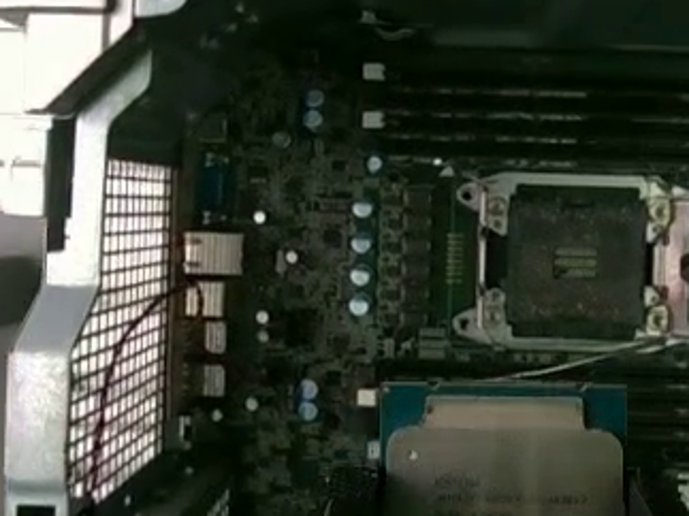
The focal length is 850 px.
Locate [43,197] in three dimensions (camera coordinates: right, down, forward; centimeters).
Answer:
(-8.3, -1.8, 24.6)

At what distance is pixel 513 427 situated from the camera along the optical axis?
6.04 inches

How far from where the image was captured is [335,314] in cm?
37.2

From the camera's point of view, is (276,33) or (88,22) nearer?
(88,22)

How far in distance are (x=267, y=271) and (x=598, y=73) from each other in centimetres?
16.6

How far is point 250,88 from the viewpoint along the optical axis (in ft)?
1.218

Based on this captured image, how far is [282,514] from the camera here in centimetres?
38.2

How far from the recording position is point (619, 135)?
1.146 feet

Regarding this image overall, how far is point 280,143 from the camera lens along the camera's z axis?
369 mm

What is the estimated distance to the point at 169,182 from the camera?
1.113ft

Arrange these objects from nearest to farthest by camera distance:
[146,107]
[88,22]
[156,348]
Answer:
[88,22], [146,107], [156,348]

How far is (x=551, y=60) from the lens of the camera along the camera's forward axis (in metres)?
0.352

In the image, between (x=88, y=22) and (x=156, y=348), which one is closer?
(x=88, y=22)

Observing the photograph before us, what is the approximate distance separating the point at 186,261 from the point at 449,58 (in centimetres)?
13.8

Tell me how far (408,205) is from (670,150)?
11.5 cm

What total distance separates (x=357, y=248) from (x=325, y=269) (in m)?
0.019

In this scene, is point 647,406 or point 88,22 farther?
point 647,406

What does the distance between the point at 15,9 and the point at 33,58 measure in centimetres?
1.4

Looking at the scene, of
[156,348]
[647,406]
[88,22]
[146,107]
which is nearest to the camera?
[88,22]

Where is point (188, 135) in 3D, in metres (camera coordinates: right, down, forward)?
(-0.061, -0.049, 0.342)

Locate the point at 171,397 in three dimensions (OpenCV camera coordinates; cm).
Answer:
(-6.6, 5.4, 35.0)

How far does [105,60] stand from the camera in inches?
9.12

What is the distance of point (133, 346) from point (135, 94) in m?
0.096
